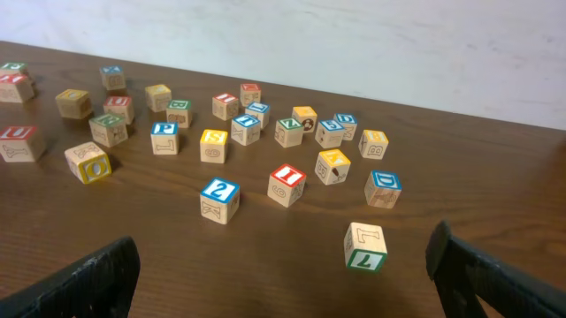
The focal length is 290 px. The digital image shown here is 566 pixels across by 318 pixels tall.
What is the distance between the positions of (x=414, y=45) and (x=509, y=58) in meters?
0.177

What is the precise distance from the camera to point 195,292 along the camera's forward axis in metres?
0.228

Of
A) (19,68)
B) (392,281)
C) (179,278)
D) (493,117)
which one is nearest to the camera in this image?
(179,278)

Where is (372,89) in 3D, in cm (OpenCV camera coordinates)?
(18.8, -13.9, 58.4)

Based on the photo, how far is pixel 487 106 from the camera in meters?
0.579

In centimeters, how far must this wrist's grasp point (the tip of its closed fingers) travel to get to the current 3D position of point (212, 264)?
17.6

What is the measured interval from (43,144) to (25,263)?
17.0 cm

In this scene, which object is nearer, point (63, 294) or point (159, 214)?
point (63, 294)

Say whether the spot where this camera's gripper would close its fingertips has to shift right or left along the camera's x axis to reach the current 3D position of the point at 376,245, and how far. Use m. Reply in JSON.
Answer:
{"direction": "right", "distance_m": 0.085}

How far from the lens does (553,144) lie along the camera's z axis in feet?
1.743

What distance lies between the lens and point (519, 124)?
59.2 cm

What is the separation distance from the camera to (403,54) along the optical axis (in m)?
0.538

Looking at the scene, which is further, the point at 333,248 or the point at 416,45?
the point at 416,45

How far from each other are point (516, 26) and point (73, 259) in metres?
0.709

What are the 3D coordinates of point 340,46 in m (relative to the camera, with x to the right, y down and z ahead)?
(0.115, -0.211, 0.542)

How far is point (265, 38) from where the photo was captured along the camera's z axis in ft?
1.799

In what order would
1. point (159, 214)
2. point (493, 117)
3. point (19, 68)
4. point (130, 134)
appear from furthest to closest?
point (493, 117) > point (19, 68) > point (130, 134) > point (159, 214)

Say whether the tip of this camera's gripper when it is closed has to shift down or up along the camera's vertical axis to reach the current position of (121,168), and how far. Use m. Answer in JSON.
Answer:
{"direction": "up", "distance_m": 0.023}

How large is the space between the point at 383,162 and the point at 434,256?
1.097 ft

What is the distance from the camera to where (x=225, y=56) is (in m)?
0.574

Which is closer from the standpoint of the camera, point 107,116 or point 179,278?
point 179,278

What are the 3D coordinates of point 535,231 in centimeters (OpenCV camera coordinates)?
(30.1, 8.8, 33.6)

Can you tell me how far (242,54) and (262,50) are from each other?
0.040 metres

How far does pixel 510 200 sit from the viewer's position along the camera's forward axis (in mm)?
377

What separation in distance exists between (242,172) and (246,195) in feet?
0.132

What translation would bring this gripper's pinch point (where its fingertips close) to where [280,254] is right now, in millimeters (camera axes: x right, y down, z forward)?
(1, 56, 173)

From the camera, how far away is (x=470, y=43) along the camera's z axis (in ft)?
1.690
